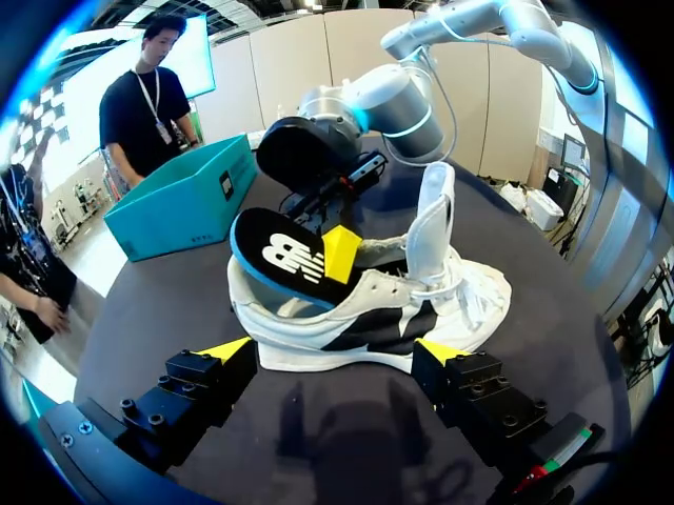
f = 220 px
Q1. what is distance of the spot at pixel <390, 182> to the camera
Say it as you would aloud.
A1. Fifty centimetres

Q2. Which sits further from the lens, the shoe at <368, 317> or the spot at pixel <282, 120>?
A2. The spot at pixel <282, 120>

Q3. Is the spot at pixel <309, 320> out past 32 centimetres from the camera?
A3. No

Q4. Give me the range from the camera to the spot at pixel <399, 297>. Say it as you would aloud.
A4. Fifteen centimetres

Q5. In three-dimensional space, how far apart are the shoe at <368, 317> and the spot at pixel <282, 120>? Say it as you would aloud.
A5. Nineteen centimetres

